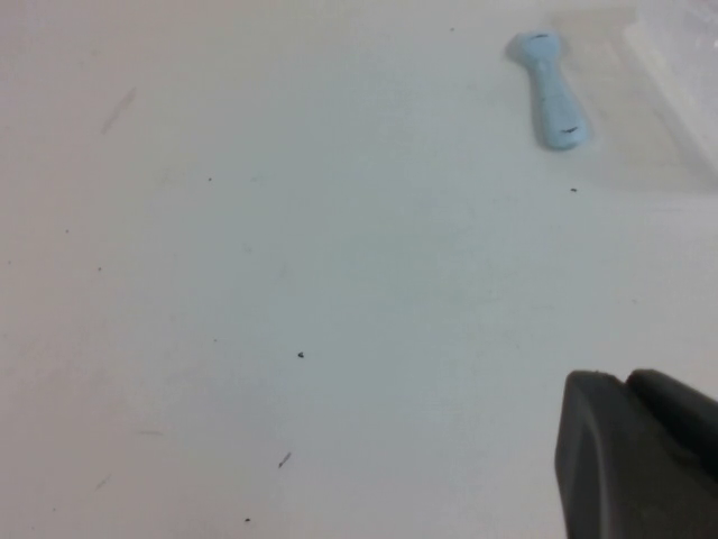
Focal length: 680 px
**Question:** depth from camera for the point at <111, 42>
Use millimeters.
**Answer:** 498 millimeters.

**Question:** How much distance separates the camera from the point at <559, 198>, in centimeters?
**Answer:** It's 35.1 centimeters away.

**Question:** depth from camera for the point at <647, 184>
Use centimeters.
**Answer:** 35.0 centimeters, roughly.

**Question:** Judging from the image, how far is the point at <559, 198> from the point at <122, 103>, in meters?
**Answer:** That's roughly 0.285 meters.

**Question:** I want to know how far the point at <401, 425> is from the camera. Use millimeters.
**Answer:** 281 millimeters from the camera.

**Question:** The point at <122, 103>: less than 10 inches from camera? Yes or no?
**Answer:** no

